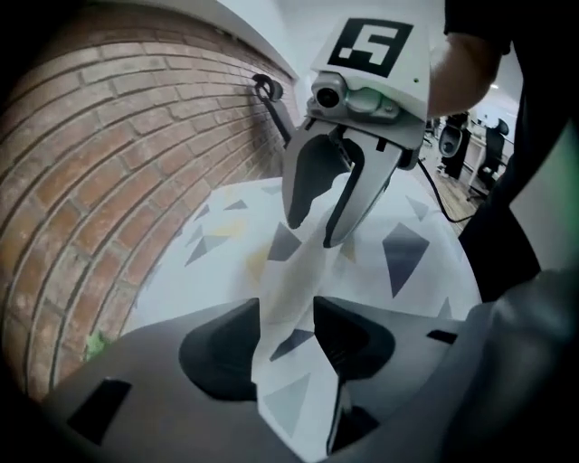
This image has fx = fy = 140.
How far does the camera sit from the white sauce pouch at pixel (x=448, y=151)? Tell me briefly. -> I don't see the white sauce pouch anywhere in the frame.
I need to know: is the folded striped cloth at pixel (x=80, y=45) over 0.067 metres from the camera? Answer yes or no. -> I can't answer that: there isn't a folded striped cloth in the photo.
